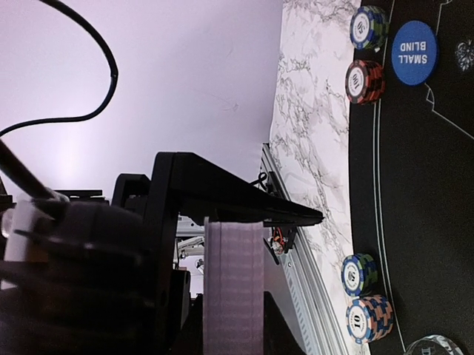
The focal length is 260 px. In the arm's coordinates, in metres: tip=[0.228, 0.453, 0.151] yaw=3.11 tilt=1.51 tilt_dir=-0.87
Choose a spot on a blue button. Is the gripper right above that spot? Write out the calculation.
Blue button: at (415, 49)
Spot straight below the gripper: (233, 304)
Error right in the image ~ 0.030 m
Error up in the image ~ 0.142 m
Image right, in the arm's axes = (cos(yaw), sin(yaw)) = (cos(3.11), sin(3.11)) = (-1.000, 0.032)
Image up, in the arm's axes = (-sin(yaw), cos(yaw)) = (-0.032, -1.000)
Move = error right * image right + error up * image up = 0.030 * (-1.000, 0.032) + 0.142 * (-0.032, -1.000) = (-0.035, -0.141) m
Goal = tip + move = (0.228, 0.453) + (-0.035, -0.141) = (0.193, 0.312) m
Distance to move = sqrt((-0.035)**2 + (-0.141)**2) = 0.145 m
Lined up (within 0.02 m)? 0.145 >= 0.02, so no
